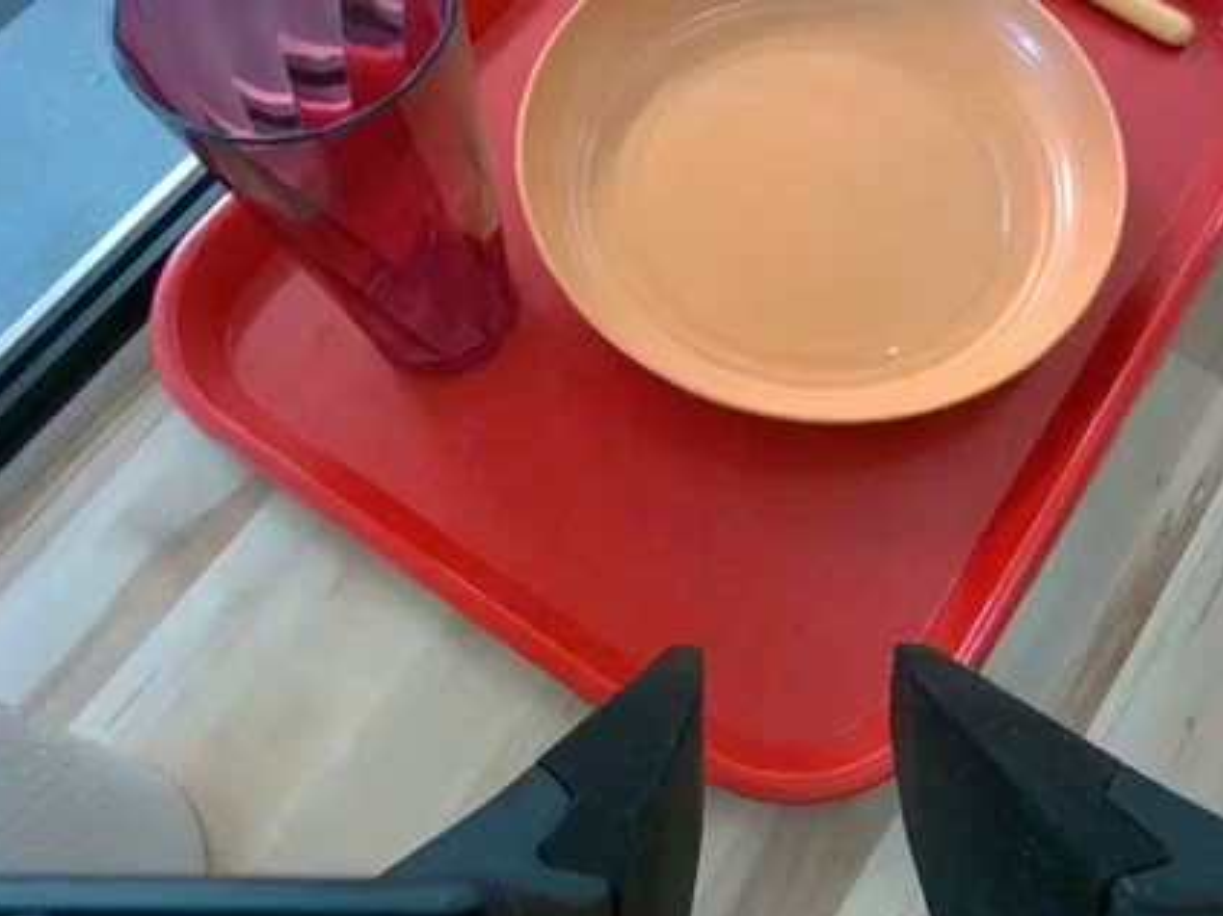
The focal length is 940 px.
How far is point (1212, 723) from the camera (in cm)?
35.1
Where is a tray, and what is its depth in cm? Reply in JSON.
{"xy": [623, 518], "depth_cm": 36.6}
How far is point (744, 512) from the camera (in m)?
0.369
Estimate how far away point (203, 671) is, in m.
0.342
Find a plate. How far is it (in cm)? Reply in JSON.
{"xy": [822, 183], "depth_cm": 41.3}
